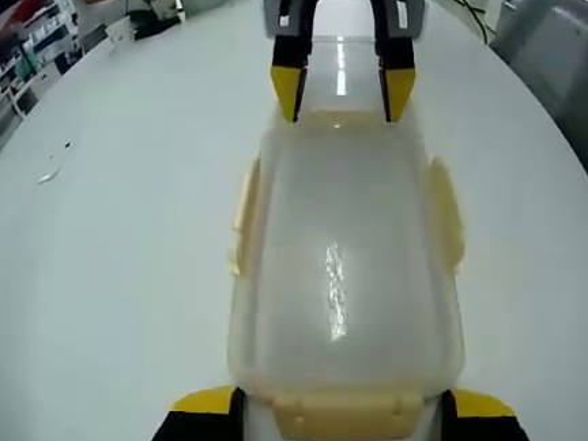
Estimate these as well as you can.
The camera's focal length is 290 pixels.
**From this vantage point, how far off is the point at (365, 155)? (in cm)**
18.5 cm

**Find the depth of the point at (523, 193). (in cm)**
15.5 cm

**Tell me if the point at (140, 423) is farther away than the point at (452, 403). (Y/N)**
Y

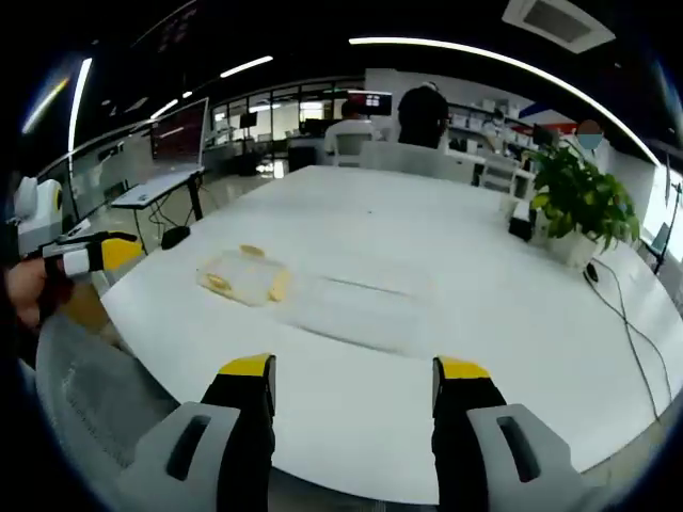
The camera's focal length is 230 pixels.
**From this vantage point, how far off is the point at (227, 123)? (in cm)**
437.8 cm

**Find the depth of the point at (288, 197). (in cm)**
72.0 cm

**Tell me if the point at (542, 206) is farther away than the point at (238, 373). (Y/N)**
Y

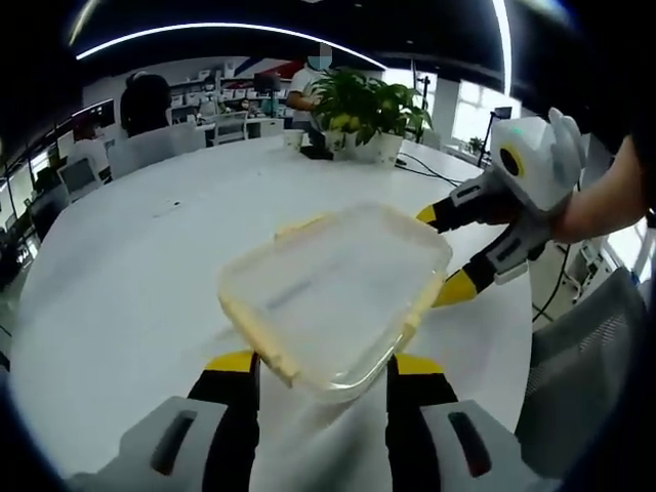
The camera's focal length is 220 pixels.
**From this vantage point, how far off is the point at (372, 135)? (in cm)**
57.1 cm

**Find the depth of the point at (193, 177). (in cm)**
46.6 cm

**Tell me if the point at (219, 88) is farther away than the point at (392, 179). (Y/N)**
Y

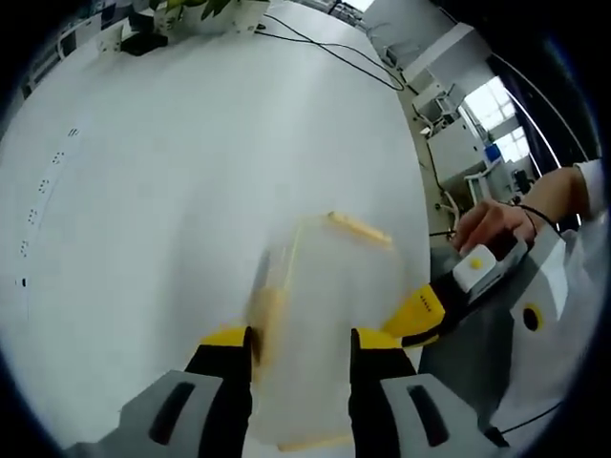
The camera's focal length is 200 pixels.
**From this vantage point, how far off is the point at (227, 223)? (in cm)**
18.1 cm

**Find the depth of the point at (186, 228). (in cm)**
16.3 cm

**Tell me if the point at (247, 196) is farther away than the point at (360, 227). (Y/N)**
N

